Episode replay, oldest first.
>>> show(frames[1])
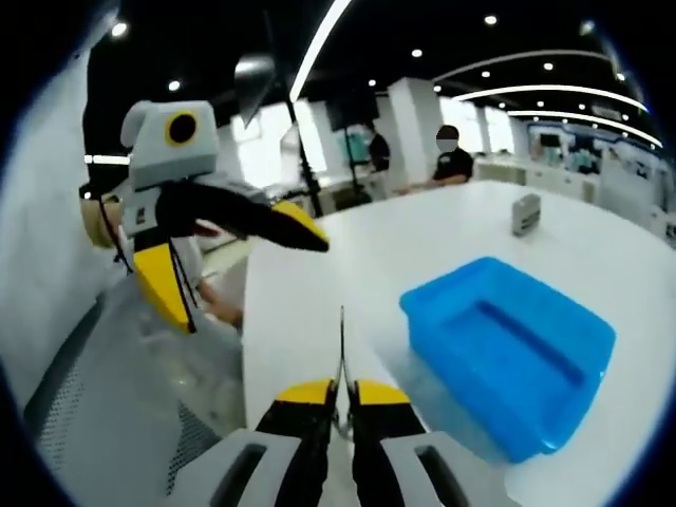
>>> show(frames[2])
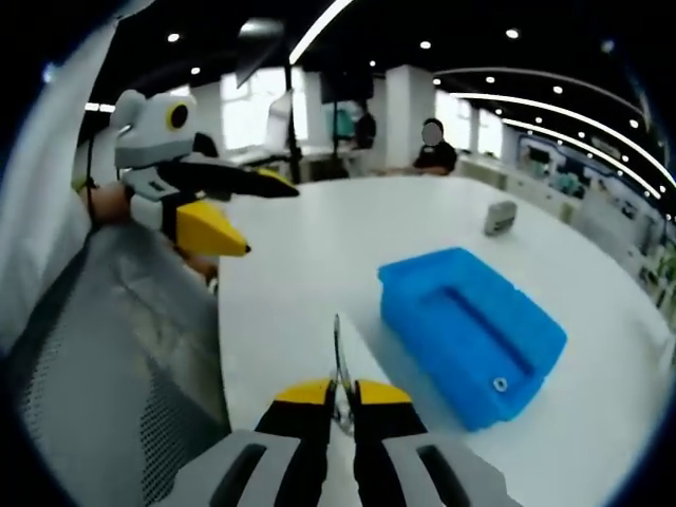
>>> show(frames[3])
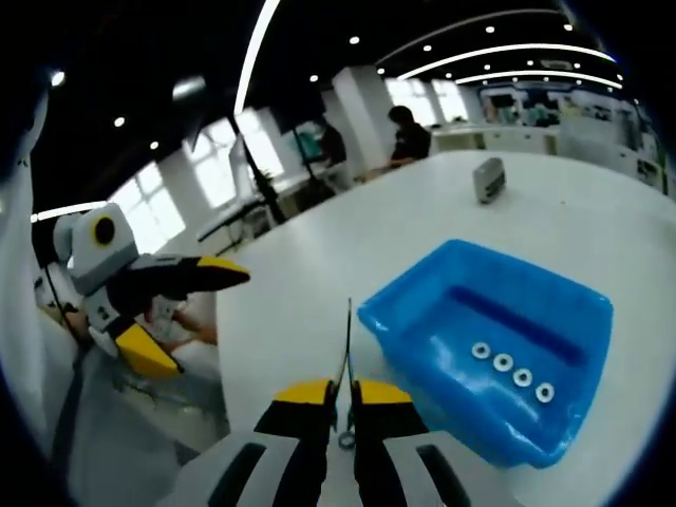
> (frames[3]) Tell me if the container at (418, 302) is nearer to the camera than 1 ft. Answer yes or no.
yes
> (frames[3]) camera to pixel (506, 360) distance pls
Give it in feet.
about 0.4 ft
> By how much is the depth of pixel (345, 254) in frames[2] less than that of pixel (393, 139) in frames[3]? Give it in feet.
9.5 ft
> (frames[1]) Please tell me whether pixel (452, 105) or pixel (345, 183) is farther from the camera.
pixel (452, 105)
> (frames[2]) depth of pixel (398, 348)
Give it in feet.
about 0.6 ft
